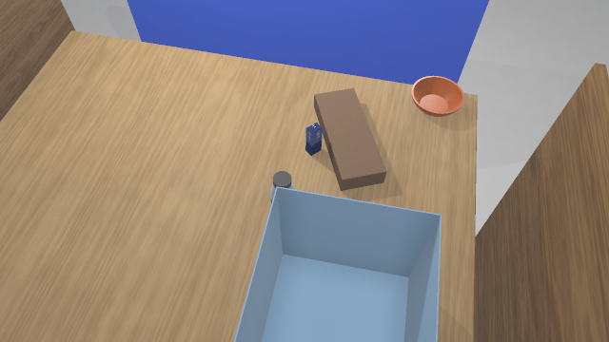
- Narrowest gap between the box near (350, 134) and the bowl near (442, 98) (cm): 11
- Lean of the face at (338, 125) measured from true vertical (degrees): 90
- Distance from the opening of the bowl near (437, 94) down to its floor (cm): 3
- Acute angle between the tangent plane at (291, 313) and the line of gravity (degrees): 90
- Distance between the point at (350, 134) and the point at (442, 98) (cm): 25
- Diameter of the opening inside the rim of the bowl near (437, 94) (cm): 10
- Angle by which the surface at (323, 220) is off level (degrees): 90
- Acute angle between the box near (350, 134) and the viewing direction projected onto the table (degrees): 13
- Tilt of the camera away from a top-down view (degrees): 35
